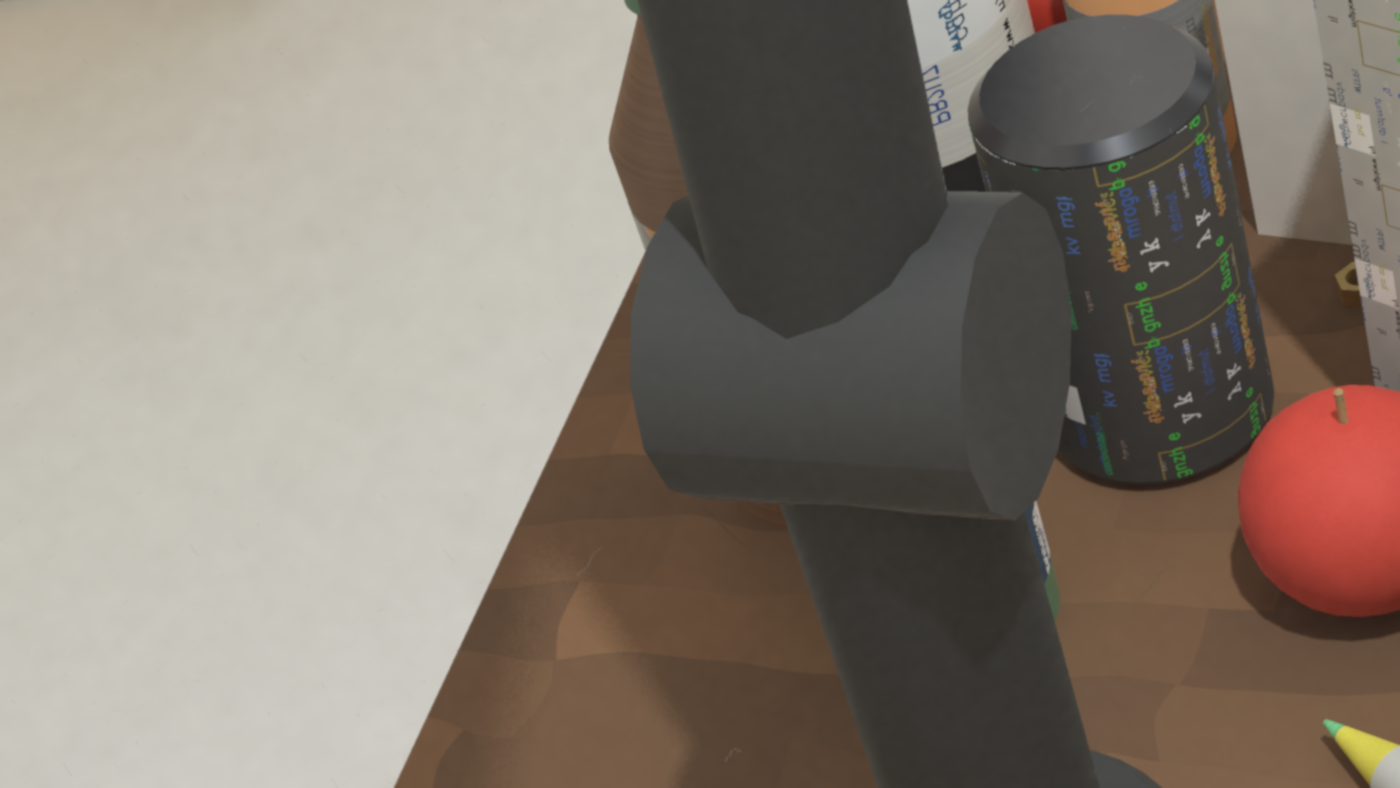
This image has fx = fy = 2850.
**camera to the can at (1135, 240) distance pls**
From the viewpoint of this photo, the can at (1135, 240) is 75.1 centimetres away.

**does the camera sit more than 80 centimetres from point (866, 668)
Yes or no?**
no

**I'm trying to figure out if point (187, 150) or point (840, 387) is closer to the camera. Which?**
From the camera's viewpoint, the closer of point (187, 150) and point (840, 387) is point (840, 387).

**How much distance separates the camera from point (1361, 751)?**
The camera sees point (1361, 751) at a depth of 70.4 centimetres.

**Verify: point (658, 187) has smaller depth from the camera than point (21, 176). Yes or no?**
yes

